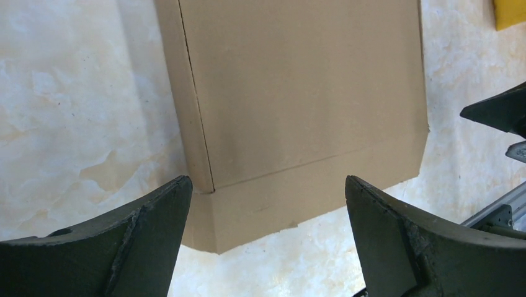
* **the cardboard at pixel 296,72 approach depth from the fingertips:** 10.5 cm.
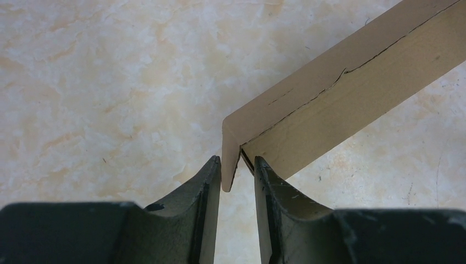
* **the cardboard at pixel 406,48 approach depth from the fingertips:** 8.3 cm.
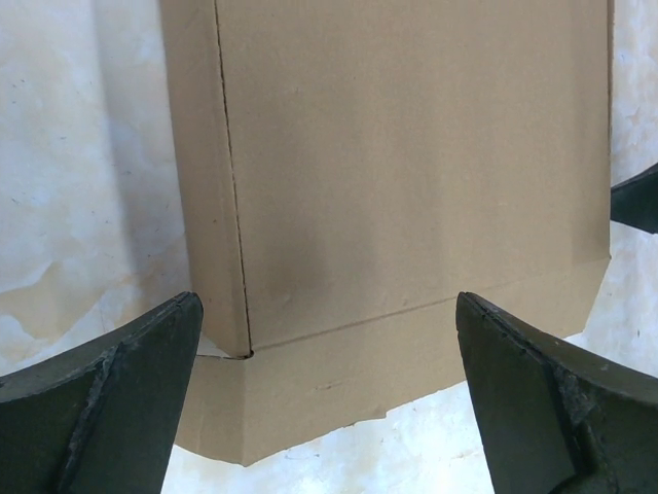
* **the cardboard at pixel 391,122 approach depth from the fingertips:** 8.4 cm.
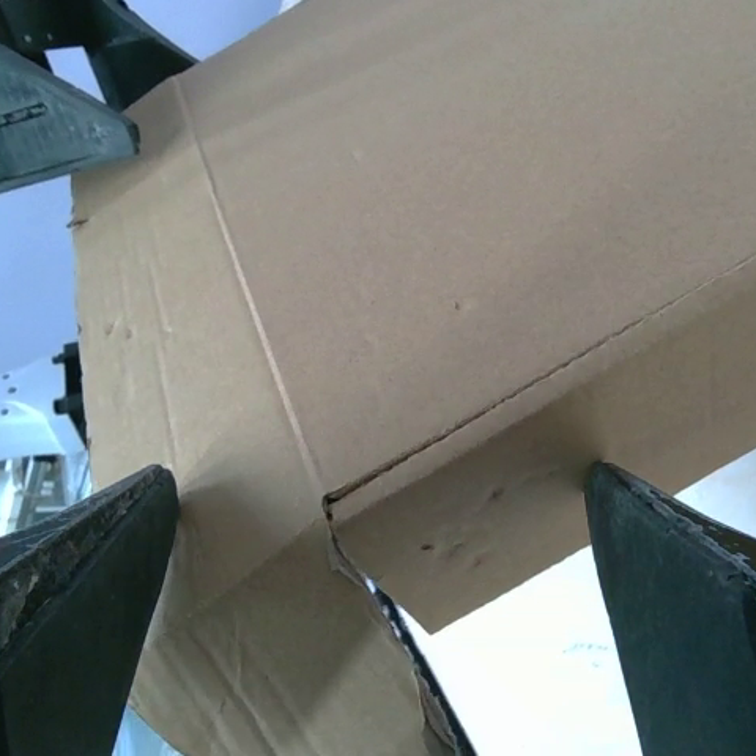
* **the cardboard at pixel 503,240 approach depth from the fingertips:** 3.9 cm.
